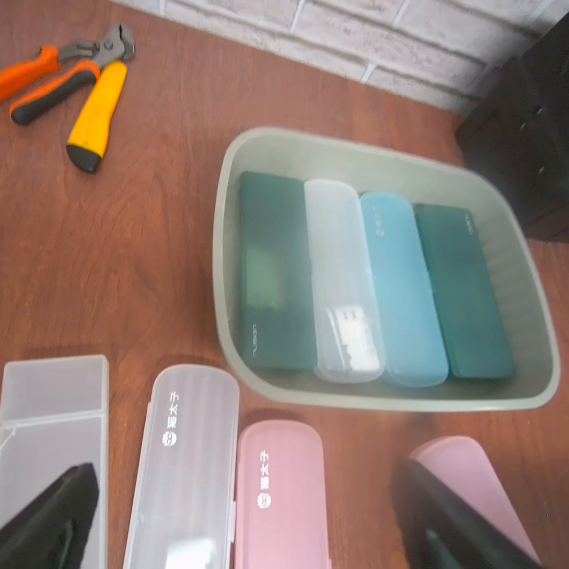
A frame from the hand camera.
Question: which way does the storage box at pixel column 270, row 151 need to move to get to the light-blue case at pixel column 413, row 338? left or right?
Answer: Right.

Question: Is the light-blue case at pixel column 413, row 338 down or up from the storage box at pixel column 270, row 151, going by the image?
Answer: Down.

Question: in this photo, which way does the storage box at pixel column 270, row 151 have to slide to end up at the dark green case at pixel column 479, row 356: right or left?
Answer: Right.

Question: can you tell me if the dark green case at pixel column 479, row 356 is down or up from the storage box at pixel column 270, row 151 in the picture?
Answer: Down.

